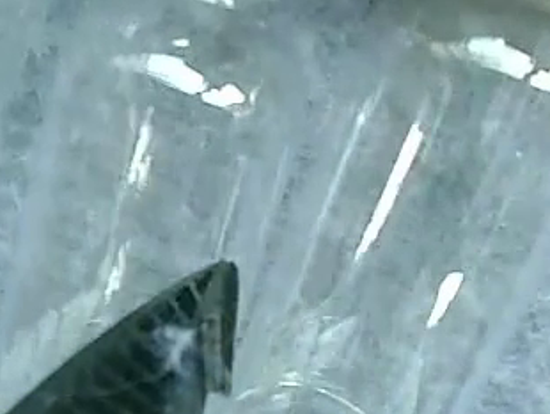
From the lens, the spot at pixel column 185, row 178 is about 15.8 cm away.
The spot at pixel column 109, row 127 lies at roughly 15.6 cm from the camera.
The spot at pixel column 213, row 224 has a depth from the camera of 16.1 cm.
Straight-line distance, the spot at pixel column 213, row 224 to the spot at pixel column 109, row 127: 2.8 cm.
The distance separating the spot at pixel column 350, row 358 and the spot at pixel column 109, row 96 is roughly 7.2 cm.
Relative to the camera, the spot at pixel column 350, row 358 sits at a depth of 16.7 cm.
